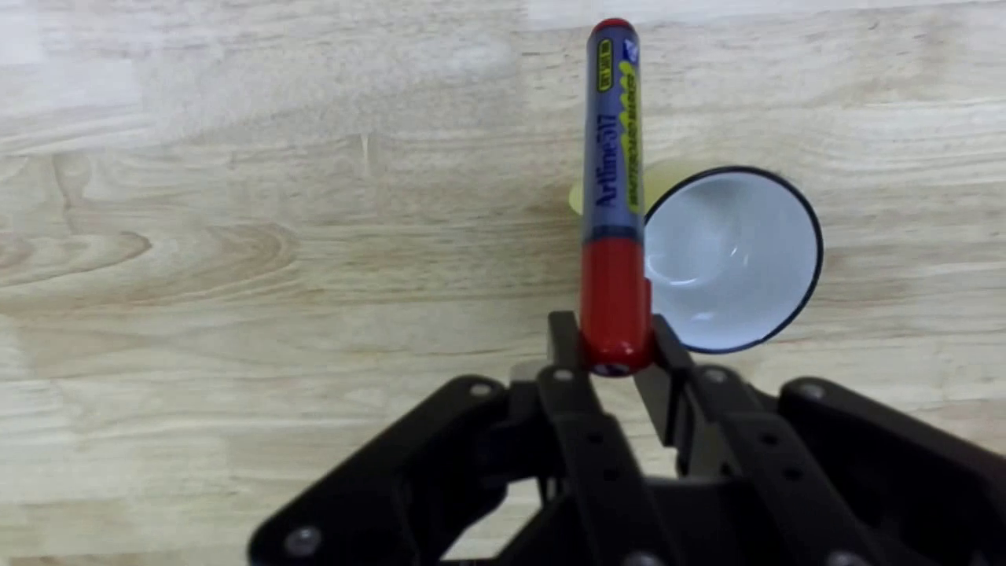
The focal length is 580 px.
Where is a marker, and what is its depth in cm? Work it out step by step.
Position in the image: (613, 284)
Edge pixels: (584, 197), (643, 197)
Span in the image = 643 − 584 = 59 px
True span ≈ 1.7 cm
Distance from the camera = focal length × true span ÷ span in the image = 580 × 1.7 ÷ 59 = 16.7 cm
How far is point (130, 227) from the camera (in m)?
0.373
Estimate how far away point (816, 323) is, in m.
0.389
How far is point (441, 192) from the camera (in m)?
0.363
